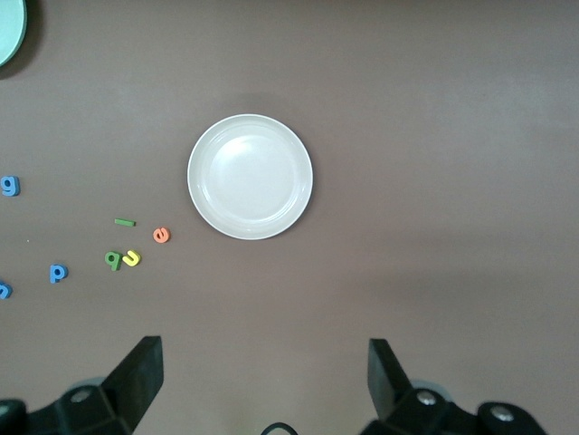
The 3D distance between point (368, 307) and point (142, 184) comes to 441 millimeters.
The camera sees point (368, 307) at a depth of 613 millimeters.
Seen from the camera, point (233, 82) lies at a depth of 553 millimeters.
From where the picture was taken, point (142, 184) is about 585 millimeters away.
